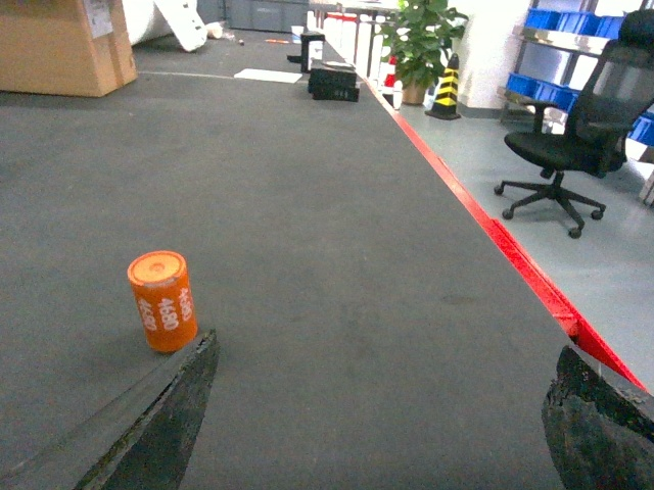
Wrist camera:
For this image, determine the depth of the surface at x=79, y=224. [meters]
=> 0.543
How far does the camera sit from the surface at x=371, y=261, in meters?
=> 0.523
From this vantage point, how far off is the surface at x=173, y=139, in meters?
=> 0.851
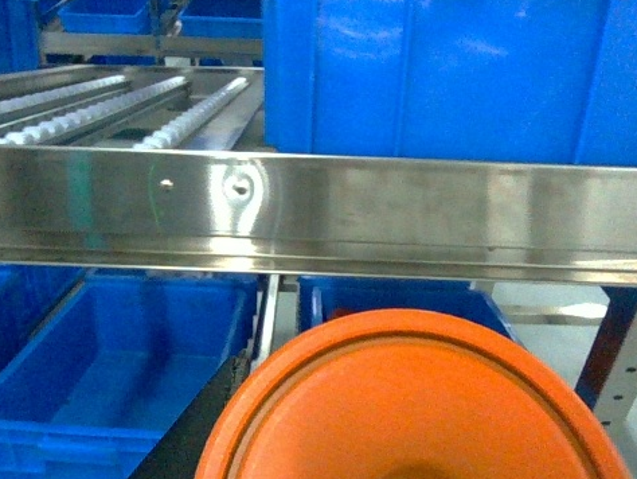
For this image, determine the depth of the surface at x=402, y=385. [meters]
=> 0.067
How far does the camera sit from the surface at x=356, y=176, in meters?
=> 0.397
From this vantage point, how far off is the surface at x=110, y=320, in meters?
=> 1.059
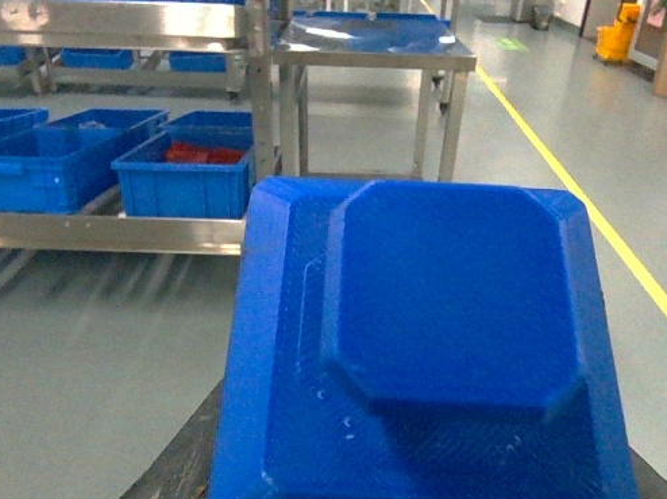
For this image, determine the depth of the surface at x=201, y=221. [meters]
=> 1.503
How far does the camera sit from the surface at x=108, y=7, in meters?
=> 1.213
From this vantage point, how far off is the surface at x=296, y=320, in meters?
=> 0.064
